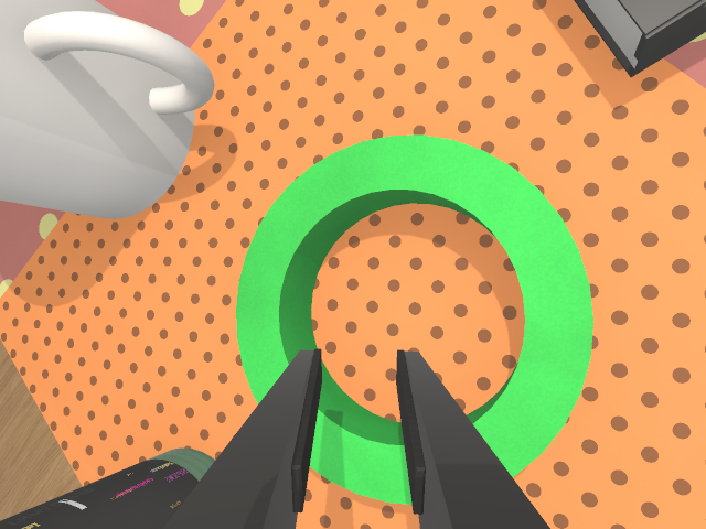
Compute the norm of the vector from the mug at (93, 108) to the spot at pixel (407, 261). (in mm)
118
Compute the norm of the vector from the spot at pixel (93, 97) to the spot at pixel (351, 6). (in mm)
98
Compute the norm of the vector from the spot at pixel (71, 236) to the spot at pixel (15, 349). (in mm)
65
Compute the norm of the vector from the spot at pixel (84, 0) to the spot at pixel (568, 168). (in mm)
172
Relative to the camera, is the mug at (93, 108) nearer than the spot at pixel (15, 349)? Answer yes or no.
Yes
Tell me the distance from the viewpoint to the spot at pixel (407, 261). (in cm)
16.8
